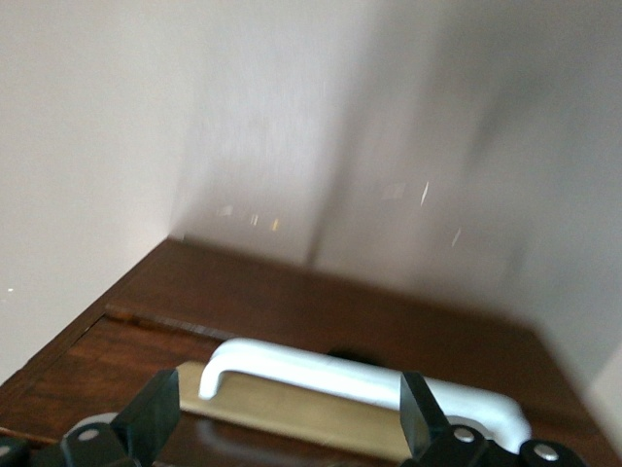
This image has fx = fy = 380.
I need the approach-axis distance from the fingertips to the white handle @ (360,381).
0.6 inches
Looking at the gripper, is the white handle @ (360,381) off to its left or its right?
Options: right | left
right
